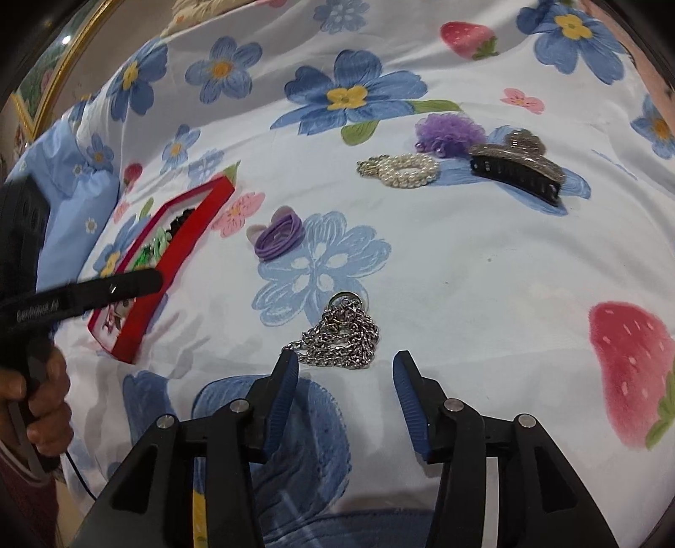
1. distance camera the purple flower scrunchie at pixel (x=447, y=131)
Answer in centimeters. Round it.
22 cm
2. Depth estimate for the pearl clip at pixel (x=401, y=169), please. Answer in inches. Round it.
9 in
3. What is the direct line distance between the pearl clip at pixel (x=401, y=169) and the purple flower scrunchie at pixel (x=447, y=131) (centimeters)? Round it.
7 cm
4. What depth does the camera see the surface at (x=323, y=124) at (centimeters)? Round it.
35 cm
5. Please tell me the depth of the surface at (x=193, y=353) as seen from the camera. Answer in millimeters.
184 mm
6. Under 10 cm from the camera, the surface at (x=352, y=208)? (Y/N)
N
